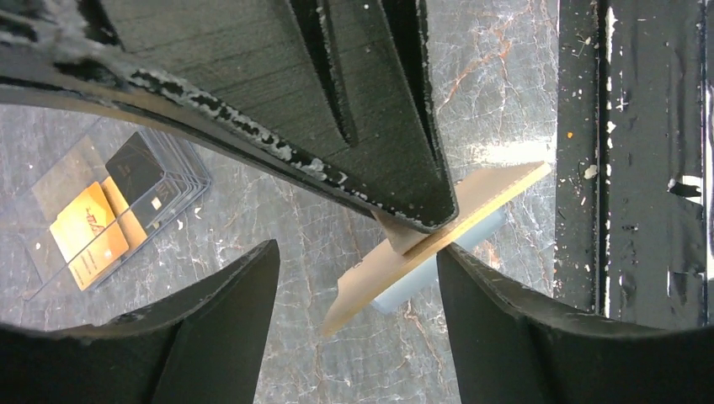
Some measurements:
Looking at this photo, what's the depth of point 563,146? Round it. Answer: 29 cm
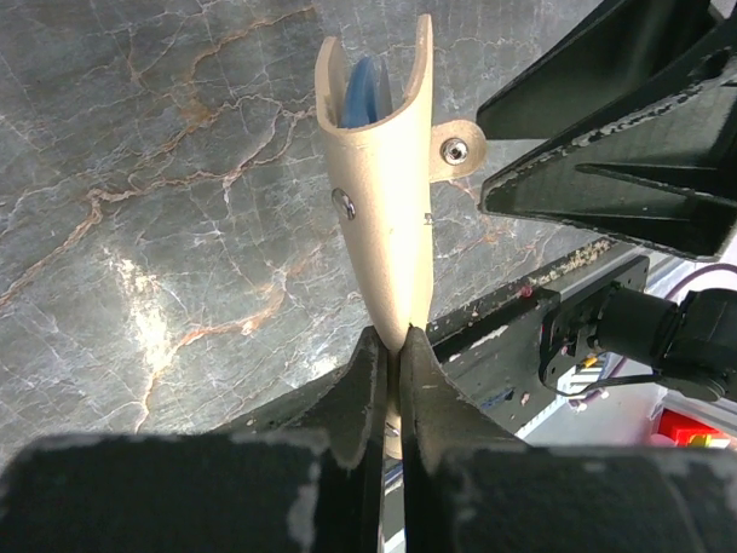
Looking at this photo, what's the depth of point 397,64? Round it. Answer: 25 cm
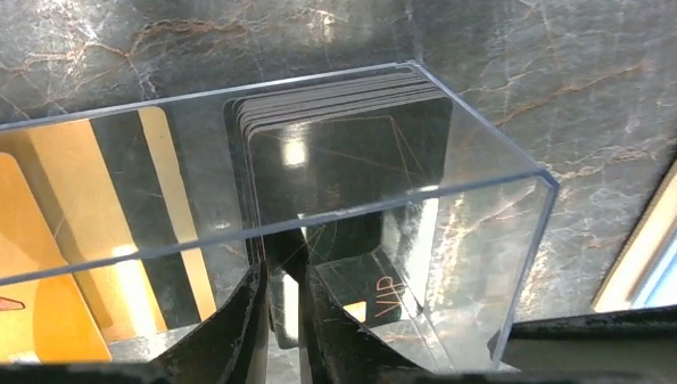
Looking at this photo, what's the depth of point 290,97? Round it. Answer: 14 cm
